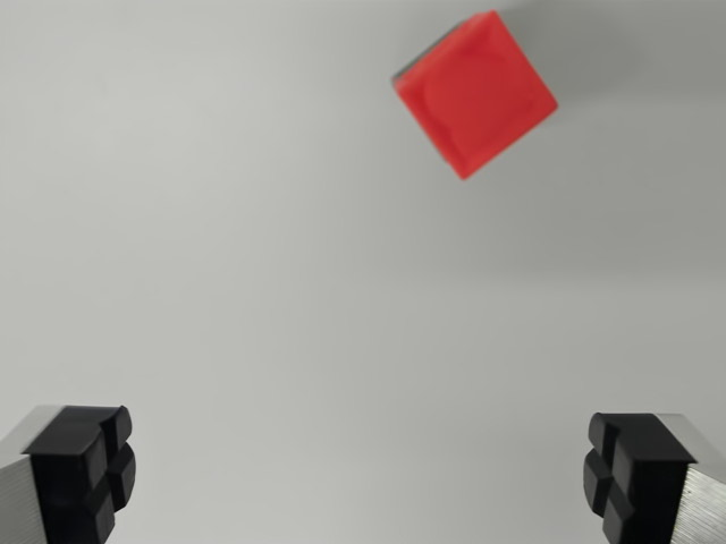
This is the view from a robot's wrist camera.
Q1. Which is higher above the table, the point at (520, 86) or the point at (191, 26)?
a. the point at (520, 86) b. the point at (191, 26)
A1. a.

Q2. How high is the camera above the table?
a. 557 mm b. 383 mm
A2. b.

